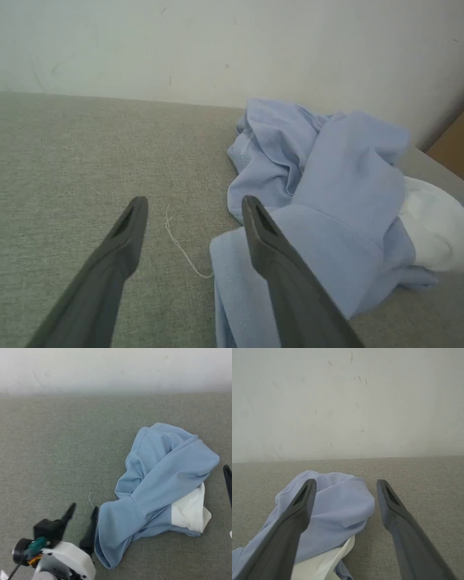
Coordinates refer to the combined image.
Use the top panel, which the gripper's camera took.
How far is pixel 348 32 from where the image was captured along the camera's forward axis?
60.8 centimetres

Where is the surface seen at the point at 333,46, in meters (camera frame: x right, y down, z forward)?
(0.250, -0.318, 0.621)

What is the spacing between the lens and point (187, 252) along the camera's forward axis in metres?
0.180

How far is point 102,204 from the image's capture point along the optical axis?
184 millimetres

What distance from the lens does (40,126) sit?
0.235 meters

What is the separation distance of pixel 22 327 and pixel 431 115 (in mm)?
1256

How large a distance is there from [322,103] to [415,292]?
0.616m

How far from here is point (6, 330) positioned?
116 millimetres

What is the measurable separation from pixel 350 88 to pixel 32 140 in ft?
2.590

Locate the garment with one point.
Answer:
(333,203)

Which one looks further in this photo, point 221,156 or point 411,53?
point 411,53

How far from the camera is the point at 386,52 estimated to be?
27.38 inches

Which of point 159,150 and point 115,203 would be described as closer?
point 115,203

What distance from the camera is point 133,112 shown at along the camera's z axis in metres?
0.304

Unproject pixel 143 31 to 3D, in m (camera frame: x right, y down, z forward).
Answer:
(-0.171, -0.277, 0.445)

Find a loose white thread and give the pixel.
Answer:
[182,248]

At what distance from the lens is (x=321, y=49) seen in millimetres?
616

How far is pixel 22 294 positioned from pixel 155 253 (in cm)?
8.2

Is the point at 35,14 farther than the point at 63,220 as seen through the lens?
Yes
